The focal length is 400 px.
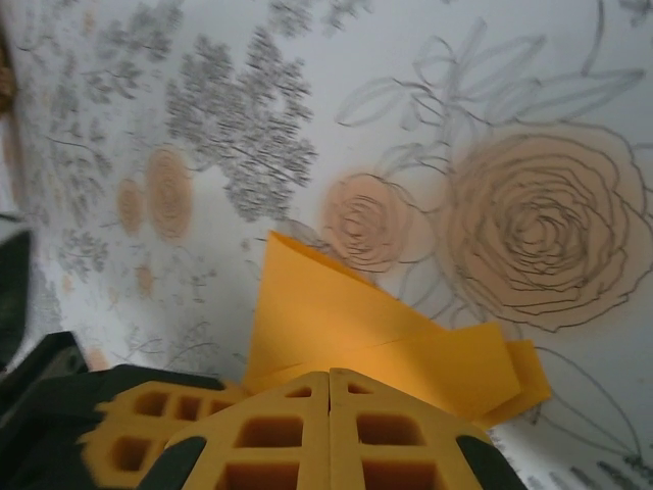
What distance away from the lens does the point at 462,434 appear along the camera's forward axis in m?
0.06

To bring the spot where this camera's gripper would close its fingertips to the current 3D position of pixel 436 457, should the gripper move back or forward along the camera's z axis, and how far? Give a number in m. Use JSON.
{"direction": "back", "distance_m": 0.035}

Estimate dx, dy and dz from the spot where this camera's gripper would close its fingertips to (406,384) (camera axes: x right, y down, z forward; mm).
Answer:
(19, 1, 8)

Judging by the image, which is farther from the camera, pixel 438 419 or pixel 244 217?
pixel 244 217

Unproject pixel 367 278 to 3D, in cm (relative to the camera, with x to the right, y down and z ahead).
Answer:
(1.1, 0.9, 10.8)

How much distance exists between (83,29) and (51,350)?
0.17 meters

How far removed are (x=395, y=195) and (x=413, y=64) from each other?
0.03 metres

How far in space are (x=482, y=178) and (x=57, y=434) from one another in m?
0.13

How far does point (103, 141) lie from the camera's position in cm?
21.5

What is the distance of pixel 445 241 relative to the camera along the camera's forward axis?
9.2cm

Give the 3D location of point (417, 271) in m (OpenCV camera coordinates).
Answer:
(0.022, 0.007, 0.098)

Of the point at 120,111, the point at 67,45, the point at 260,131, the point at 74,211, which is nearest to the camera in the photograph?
the point at 260,131

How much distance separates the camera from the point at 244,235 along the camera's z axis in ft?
0.47

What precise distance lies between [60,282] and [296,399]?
306 millimetres

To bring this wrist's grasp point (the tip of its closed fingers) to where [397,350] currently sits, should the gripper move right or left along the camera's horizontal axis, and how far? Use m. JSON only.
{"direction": "right", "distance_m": 0.017}

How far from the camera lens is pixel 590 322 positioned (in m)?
0.07

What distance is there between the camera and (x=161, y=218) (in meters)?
0.18

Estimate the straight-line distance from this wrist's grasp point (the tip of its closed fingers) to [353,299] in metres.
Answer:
0.03

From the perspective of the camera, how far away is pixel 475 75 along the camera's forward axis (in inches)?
3.24

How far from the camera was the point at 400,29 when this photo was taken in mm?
92

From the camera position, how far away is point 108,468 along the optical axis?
0.345ft

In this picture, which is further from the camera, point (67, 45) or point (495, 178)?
point (67, 45)

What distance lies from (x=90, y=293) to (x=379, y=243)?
23.6 cm

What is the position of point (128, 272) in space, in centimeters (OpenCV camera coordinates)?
(-10.8, 1.5, 21.6)

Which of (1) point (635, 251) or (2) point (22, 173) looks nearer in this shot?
(1) point (635, 251)

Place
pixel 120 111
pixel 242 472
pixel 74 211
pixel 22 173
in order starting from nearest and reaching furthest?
1. pixel 242 472
2. pixel 120 111
3. pixel 74 211
4. pixel 22 173

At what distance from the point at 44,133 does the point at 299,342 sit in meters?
0.27
